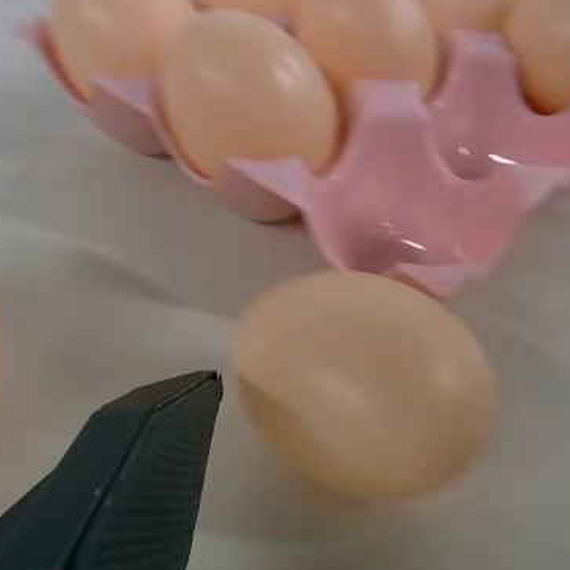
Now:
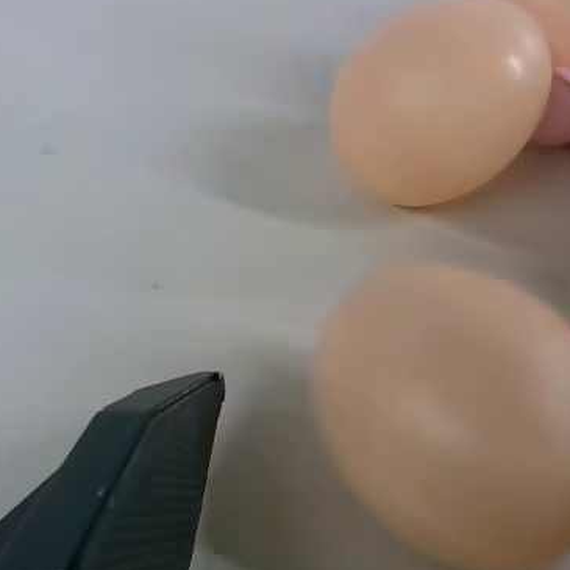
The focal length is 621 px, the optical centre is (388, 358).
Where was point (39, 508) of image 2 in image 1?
on the gripper
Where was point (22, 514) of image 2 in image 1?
on the gripper
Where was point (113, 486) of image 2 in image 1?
on the gripper
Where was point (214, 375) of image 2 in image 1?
on the gripper
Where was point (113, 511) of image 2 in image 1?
on the gripper
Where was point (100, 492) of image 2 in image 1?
on the gripper
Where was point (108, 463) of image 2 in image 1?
on the gripper
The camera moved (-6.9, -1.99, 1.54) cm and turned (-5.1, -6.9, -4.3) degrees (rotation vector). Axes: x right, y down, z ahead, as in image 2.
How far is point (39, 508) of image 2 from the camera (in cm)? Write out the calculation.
Match in image 1: it moves with the camera, so can't triangulate
Depth ≈ 6.2 cm
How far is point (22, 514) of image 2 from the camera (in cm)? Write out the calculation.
Match in image 1: it moves with the camera, so can't triangulate
Depth ≈ 6.2 cm
